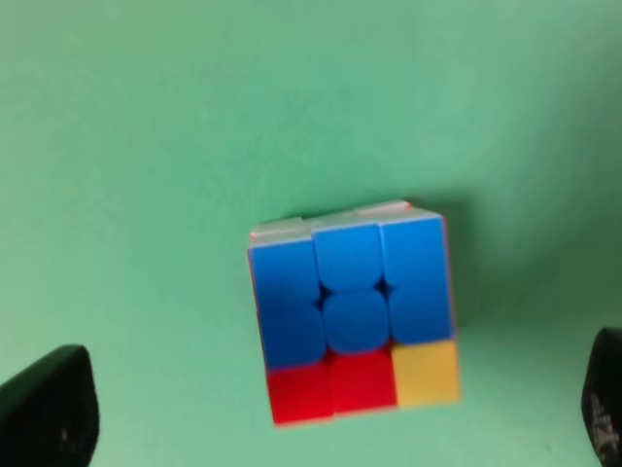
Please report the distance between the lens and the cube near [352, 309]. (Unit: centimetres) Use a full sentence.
By my estimate, the cube near [352, 309] is 17.5 cm from the camera.
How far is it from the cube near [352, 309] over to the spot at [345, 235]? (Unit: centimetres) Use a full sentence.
The cube near [352, 309] and the spot at [345, 235] are 2.2 cm apart.
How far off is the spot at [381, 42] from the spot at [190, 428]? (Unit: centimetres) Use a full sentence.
Going straight from the spot at [190, 428] to the spot at [381, 42] covers 16.7 cm.
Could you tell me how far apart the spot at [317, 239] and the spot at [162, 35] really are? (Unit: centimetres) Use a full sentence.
The estimated distance from the spot at [162, 35] to the spot at [317, 239] is 10.3 cm.
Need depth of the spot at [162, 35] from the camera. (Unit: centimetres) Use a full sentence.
The spot at [162, 35] appears at a camera distance of 21.8 cm.
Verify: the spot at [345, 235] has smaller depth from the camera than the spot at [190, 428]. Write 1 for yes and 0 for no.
1
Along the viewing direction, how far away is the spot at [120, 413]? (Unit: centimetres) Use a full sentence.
The camera is separated from the spot at [120, 413] by 23.6 cm.
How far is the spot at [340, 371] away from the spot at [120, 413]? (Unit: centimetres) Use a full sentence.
From the spot at [340, 371] to the spot at [120, 413] it is 10.7 cm.
